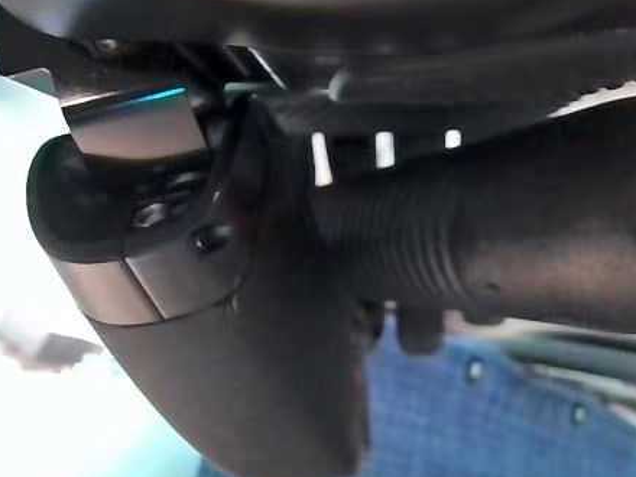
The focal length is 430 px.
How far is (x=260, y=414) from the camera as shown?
7.1cm

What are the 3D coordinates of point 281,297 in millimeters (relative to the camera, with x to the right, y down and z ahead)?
(-5, 9, 65)

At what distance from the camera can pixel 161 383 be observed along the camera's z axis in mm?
68

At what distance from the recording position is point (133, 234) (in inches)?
2.24

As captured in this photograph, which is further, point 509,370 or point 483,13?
point 509,370

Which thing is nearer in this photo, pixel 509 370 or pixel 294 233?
pixel 294 233

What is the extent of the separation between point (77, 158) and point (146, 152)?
0.047ft

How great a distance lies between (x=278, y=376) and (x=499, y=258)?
0.127 feet

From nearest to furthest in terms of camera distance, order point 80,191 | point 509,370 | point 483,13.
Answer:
point 483,13 → point 80,191 → point 509,370

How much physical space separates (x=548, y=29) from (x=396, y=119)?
0.110ft

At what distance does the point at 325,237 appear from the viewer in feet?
0.267

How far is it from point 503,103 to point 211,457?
0.255ft

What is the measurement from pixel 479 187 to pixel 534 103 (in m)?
0.015

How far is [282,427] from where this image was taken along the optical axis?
7.3 cm

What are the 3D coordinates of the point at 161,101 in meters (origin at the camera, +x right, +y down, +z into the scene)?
(-0.019, -0.017, 0.058)

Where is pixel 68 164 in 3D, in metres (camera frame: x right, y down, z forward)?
(-0.036, -0.011, 0.068)

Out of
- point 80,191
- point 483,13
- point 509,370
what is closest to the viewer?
point 483,13

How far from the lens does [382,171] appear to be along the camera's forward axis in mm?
82

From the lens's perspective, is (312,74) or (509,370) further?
(509,370)

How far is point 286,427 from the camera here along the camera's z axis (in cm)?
7.4

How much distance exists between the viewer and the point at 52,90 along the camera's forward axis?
2.48 inches

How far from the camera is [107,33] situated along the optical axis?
2.06 inches

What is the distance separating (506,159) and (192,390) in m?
0.059
